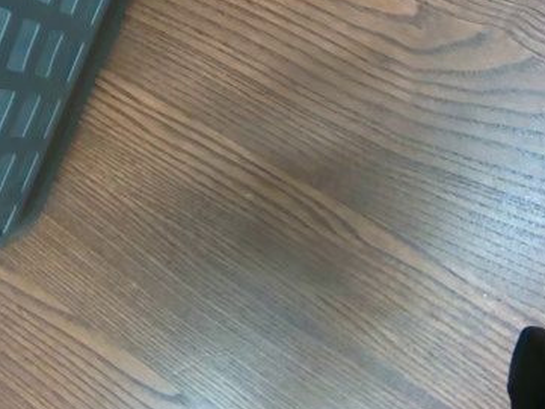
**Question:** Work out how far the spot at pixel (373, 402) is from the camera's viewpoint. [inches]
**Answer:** It's 11.9 inches away.

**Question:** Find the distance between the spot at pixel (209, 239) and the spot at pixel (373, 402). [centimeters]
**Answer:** About 14.0 centimeters apart.

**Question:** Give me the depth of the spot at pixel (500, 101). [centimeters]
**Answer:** Estimated at 27.7 centimeters.

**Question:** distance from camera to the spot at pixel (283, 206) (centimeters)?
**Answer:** The spot at pixel (283, 206) sits about 30.6 centimeters away.

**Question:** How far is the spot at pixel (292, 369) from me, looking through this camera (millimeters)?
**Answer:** 311 millimeters or so.

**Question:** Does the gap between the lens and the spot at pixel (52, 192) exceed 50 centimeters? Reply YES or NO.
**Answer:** NO

